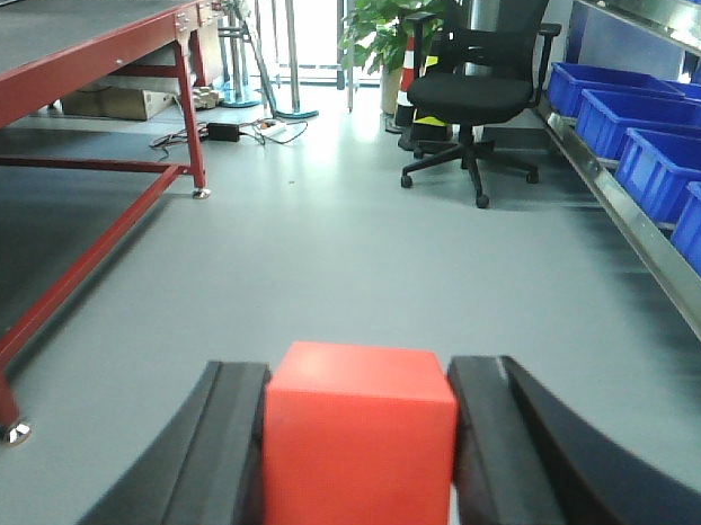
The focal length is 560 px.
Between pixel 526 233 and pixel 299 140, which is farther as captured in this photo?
pixel 299 140

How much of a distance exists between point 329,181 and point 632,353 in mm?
1476

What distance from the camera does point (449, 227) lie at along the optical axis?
86.54 inches

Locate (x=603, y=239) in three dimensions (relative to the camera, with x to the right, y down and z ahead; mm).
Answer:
(959, -89, 2116)

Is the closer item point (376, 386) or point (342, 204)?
point (376, 386)

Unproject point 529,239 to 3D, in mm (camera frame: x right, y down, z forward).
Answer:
(679, -89, 2115)

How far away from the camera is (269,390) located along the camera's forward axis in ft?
0.302

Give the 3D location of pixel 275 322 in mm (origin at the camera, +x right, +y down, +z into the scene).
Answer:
(-228, 182, 1695)

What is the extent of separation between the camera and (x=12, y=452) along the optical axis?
1.305 meters

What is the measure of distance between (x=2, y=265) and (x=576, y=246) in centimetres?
205.7

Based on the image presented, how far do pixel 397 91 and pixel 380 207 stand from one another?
120.4 centimetres

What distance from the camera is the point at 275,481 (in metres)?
0.092

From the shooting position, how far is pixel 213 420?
0.090 metres

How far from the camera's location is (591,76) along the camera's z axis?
2.433 metres

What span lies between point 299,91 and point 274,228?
4.908 ft

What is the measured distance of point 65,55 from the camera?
1410mm

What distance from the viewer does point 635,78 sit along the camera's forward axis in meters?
2.431

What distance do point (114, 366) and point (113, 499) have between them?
5.291 feet

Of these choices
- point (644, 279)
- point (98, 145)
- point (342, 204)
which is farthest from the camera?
point (98, 145)

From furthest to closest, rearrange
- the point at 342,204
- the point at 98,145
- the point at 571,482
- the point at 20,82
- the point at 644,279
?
1. the point at 98,145
2. the point at 342,204
3. the point at 644,279
4. the point at 20,82
5. the point at 571,482

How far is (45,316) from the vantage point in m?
1.552

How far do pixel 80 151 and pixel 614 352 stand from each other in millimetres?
2630
